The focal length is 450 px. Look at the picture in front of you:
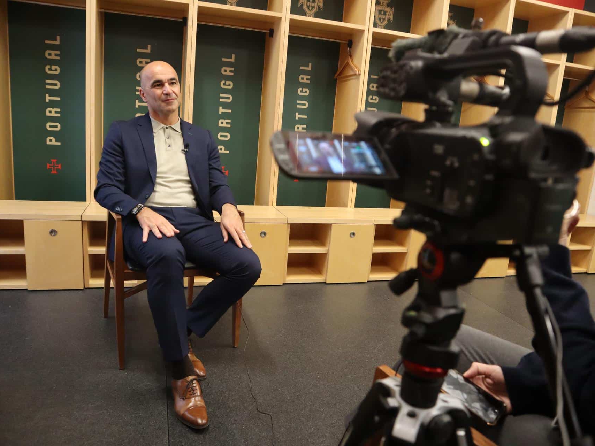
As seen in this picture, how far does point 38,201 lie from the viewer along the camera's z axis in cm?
299

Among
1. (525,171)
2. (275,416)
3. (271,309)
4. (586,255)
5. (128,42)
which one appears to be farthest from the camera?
(586,255)

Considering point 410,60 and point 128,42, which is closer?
point 410,60

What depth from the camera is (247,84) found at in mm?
3570

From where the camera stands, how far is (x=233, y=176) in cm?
371

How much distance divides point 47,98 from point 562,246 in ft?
11.0

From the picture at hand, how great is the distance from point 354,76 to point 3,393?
287cm

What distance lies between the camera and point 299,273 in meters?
3.31

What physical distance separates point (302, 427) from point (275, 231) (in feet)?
4.94

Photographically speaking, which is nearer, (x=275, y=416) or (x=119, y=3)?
(x=275, y=416)

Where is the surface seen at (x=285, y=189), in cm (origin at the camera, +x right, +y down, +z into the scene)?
(-10, -29, 386)

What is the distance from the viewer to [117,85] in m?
3.30

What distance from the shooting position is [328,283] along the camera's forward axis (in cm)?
324

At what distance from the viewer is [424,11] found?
3632 mm

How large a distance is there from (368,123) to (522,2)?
12.0 feet

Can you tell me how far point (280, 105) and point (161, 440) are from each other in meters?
2.32

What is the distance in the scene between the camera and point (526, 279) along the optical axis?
588 mm

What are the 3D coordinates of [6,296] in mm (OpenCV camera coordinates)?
(-1664, 420, 2626)

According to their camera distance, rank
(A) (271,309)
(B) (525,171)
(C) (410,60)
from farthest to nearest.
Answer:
(A) (271,309), (C) (410,60), (B) (525,171)

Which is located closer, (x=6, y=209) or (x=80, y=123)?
(x=6, y=209)

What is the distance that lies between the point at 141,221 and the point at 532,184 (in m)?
1.71

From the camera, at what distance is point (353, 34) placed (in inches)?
136

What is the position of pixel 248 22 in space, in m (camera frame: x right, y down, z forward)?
(-0.36, -1.49, 3.40)
